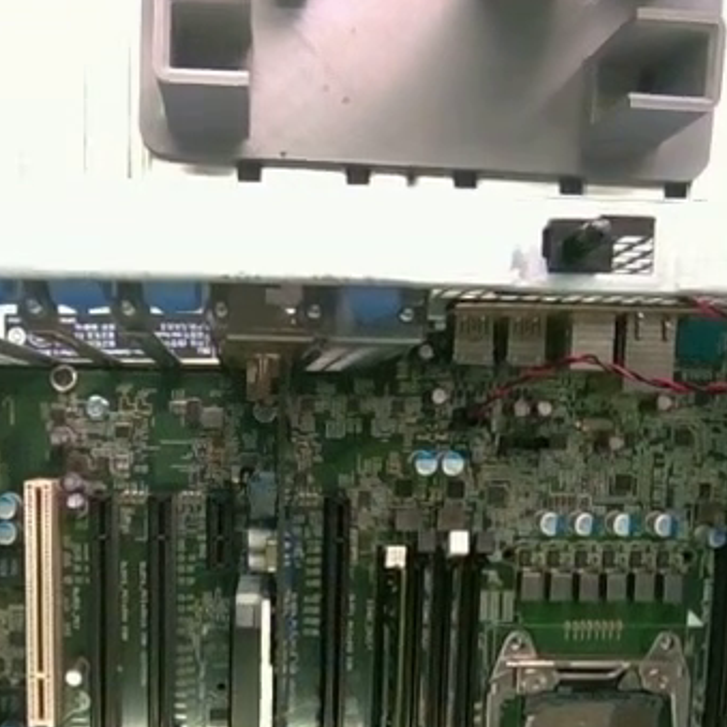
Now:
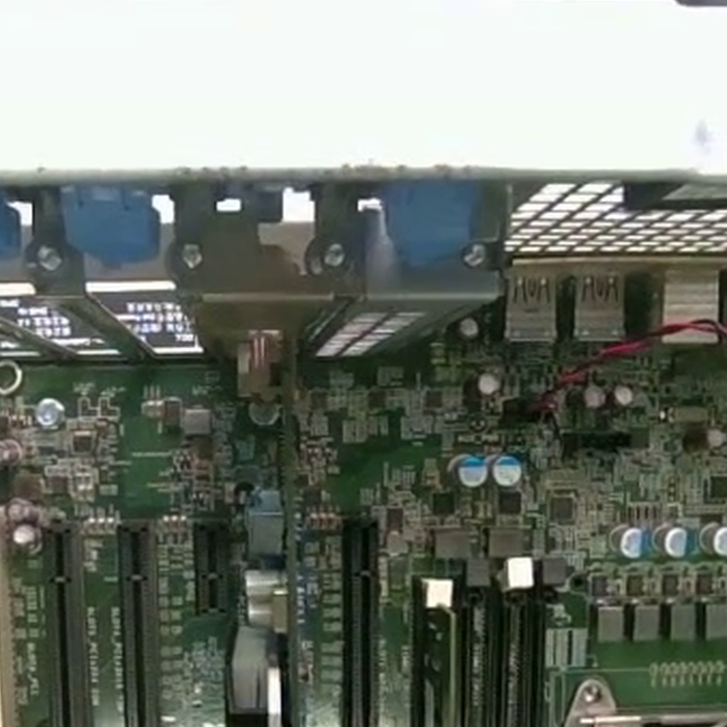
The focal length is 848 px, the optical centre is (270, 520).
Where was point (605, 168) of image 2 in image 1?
[465, 282]
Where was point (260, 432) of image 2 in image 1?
[261, 427]
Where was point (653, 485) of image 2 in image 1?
[569, 479]
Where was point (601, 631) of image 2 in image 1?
[524, 592]
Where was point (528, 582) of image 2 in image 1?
[465, 550]
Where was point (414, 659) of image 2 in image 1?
[377, 610]
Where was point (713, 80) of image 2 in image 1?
[524, 235]
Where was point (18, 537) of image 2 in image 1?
[71, 503]
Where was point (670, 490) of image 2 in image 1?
[582, 483]
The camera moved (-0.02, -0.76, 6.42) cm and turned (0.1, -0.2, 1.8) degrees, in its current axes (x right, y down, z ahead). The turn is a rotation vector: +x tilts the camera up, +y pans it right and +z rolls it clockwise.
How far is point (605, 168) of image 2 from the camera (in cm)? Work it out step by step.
Match in image 1: (465, 282)
Lens distortion: small
With the camera's turn undone = (465, 282) rotated by (-0.1, 0.2, -1.8) degrees = (460, 277)
Parallax in x = 460 - 605 = -145 px
Pixels from centre = 460 - 270 = 190 px
Depth = (focal length · move right - pixels from centre · move ahead) / parallax = (848 · (-0.02) - 190 · 6.42) / (-145) = (-16.96 - 1219.8) / (-145) = -1236.76 / (-145) = 8.5 cm
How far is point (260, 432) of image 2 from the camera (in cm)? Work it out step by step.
Match in image 1: (261, 427)
Lens distortion: small
With the camera's turn undone = (261, 427) rotated by (-0.1, 0.2, -1.8) degrees = (261, 429)
Parallax in y = 429 - 432 = -3 px, too small to triangulate
Estimated depth ≈ 23.2 cm
